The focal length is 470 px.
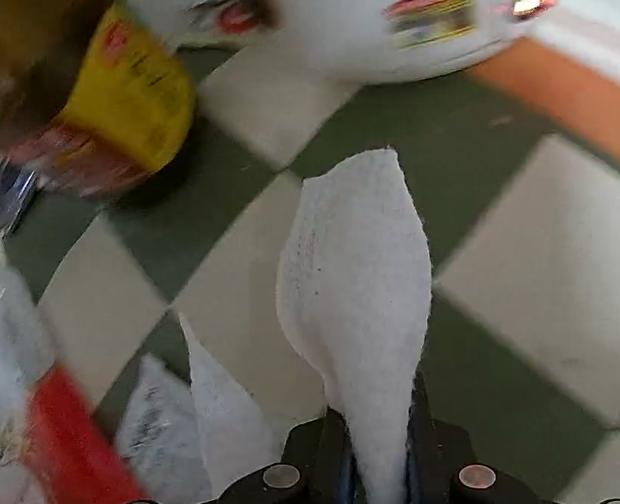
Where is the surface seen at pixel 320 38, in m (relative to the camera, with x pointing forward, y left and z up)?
(0.160, -0.002, 0.078)

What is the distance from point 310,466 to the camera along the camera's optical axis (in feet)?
0.275

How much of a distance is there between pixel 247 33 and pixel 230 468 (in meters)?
0.202

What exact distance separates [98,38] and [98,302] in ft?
0.388

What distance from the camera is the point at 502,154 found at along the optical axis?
0.158 m

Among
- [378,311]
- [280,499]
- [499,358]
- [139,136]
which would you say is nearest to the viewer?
[280,499]

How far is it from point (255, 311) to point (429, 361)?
67 mm

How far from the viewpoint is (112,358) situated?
7.57 inches

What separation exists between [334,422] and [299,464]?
1.4cm

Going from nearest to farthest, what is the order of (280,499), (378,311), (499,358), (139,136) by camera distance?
1. (280,499)
2. (378,311)
3. (499,358)
4. (139,136)

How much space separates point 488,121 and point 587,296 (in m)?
0.076

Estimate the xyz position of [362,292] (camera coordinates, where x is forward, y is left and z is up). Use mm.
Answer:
(107, -12, -9)

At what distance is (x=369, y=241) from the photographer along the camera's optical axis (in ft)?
0.368

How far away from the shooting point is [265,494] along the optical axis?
0.234ft

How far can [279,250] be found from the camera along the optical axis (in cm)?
17.8

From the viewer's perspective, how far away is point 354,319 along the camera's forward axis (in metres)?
0.105

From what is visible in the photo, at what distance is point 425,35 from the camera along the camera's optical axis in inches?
5.88

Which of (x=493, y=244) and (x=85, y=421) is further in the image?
(x=85, y=421)

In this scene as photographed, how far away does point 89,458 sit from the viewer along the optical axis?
0.173 meters

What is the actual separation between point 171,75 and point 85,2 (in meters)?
0.054

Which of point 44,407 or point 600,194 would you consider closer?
point 600,194

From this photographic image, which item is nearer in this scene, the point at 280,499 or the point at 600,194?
the point at 280,499

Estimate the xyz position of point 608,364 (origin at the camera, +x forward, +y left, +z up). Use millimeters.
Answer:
(121, -91, -35)
